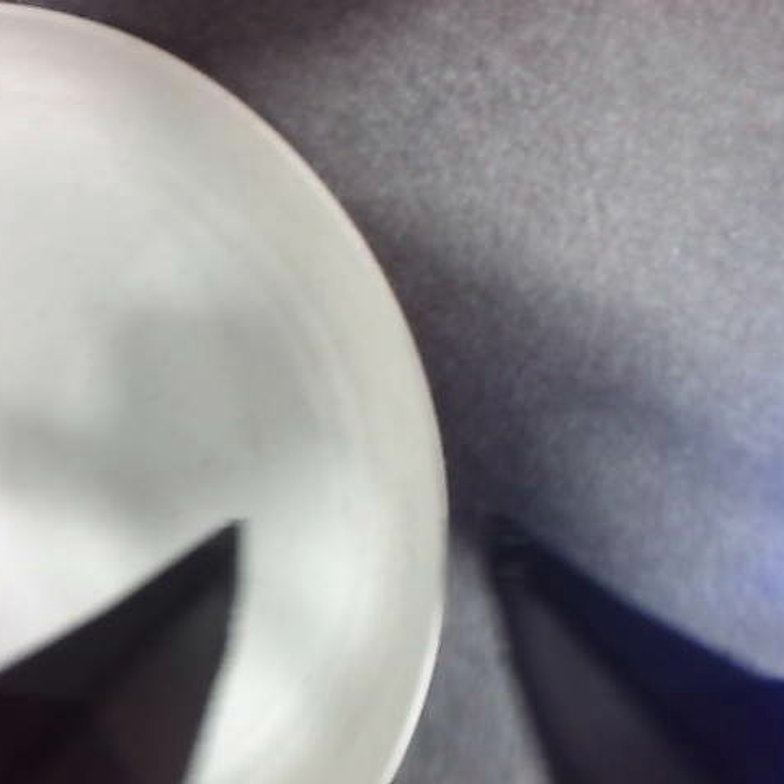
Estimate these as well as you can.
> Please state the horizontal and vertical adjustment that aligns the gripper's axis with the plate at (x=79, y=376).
Left 0.061 metres; up 0.020 metres
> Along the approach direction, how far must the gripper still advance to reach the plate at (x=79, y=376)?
About 0.034 metres
